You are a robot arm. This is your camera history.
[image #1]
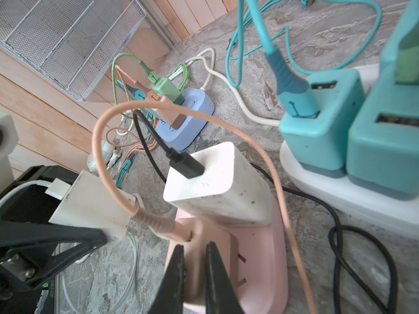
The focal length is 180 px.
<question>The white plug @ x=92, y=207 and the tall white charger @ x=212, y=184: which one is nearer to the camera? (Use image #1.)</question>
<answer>The tall white charger.</answer>
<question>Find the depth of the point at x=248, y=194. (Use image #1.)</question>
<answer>10.4 cm.</answer>
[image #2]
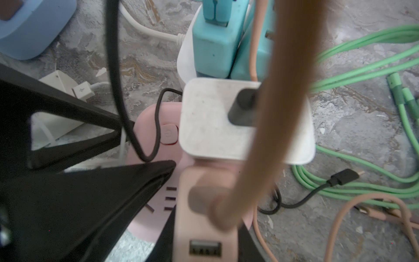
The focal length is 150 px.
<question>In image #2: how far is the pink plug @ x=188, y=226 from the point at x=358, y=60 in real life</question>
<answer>24.1 cm.</answer>
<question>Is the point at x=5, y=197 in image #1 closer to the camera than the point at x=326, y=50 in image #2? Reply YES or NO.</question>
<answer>YES.</answer>
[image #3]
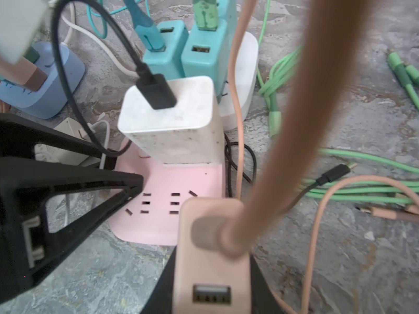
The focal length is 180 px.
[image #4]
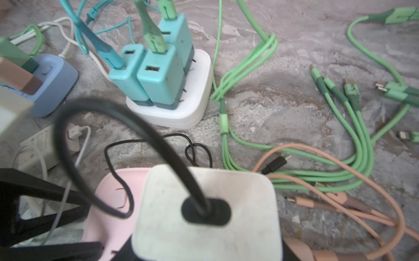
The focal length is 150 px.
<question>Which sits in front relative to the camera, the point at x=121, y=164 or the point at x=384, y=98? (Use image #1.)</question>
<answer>The point at x=384, y=98.</answer>
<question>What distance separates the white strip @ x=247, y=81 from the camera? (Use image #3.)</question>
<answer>15.7 cm.</answer>
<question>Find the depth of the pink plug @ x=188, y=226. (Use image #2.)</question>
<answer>5.8 cm.</answer>
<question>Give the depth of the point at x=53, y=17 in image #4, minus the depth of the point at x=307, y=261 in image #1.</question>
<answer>24.8 cm.</answer>
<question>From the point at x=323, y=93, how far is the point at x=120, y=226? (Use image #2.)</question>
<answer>21.0 cm.</answer>
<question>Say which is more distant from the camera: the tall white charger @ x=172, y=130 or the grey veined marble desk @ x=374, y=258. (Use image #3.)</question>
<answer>The grey veined marble desk.</answer>
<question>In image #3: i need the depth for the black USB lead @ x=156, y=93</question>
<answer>8.5 cm.</answer>
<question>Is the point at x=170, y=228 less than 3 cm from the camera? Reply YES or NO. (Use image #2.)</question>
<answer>NO.</answer>
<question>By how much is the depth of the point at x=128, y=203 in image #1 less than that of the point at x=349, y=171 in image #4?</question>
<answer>4.7 cm.</answer>
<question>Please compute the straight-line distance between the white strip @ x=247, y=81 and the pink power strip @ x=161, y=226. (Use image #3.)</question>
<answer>13.5 cm.</answer>
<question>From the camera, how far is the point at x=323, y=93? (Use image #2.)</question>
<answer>15.7 cm.</answer>
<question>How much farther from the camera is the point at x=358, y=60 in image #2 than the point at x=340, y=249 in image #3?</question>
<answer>3.3 cm.</answer>
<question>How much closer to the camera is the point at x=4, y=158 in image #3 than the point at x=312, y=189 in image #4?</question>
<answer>4.2 cm.</answer>
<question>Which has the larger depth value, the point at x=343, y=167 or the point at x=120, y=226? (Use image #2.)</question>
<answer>The point at x=343, y=167.</answer>
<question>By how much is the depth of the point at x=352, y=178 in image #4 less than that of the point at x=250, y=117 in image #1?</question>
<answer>8.5 cm.</answer>
